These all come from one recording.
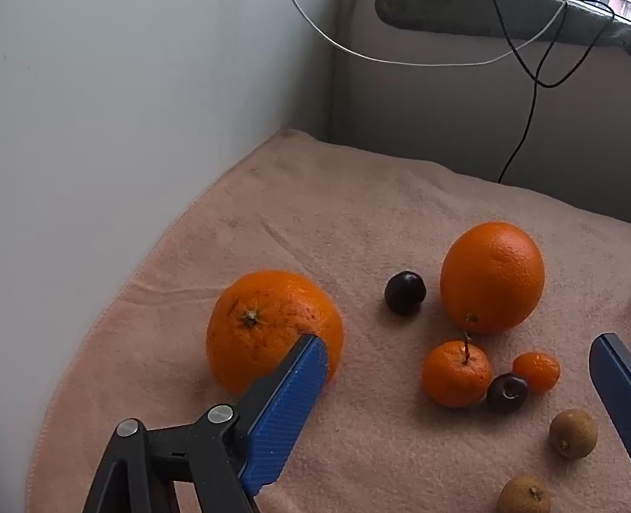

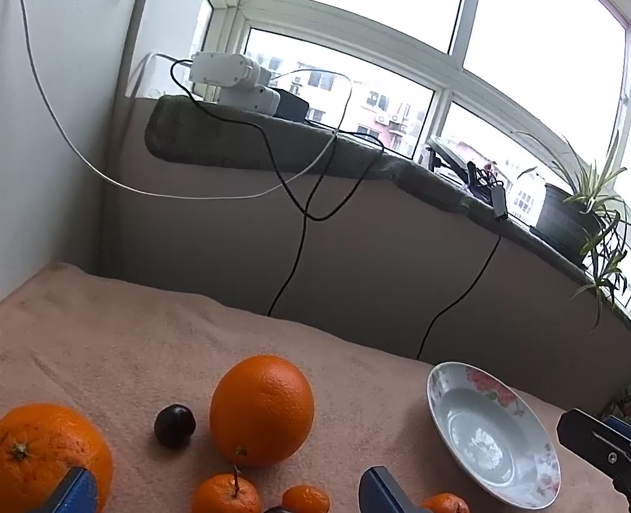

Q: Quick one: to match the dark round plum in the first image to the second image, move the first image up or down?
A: down
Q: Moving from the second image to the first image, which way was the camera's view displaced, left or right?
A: left
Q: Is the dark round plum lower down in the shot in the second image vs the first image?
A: yes
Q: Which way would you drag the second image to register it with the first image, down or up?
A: up
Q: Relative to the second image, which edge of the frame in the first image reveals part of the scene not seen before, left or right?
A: left
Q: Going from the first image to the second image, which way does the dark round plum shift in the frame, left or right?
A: left
